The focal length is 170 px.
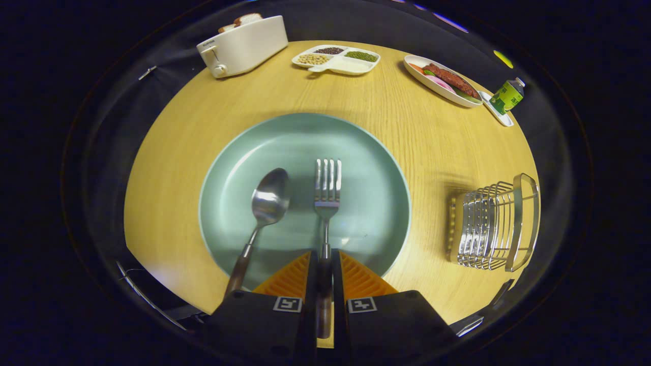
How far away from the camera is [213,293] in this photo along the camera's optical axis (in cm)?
13.0

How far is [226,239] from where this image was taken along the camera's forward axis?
14.0cm

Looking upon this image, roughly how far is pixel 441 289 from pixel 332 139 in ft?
0.800

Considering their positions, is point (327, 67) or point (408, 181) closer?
point (408, 181)

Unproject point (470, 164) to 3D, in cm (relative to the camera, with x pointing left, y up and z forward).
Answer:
(-20.1, 4.1, 17.3)

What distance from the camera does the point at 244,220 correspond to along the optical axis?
151mm

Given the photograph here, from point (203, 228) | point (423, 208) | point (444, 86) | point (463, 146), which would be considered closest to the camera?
point (203, 228)

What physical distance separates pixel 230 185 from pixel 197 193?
0.066 meters

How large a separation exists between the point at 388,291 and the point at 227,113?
0.313 metres

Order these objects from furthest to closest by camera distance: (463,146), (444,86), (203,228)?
(444,86) → (463,146) → (203,228)

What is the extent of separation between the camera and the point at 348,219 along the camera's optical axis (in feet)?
0.502

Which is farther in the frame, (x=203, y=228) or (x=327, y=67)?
(x=327, y=67)

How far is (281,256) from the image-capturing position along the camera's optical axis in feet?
0.467

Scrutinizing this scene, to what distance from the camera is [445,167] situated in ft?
0.567

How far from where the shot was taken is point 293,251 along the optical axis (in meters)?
0.145

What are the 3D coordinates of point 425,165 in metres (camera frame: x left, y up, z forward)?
(-0.114, 0.032, 0.173)

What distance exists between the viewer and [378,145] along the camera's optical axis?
0.151 metres

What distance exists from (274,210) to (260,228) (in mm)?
25

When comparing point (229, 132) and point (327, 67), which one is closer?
point (229, 132)

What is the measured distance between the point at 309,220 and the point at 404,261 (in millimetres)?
108

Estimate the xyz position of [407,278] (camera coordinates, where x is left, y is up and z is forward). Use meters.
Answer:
(-0.082, -0.108, 0.138)

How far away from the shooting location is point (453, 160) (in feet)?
0.575

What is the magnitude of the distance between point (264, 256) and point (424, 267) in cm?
16.9
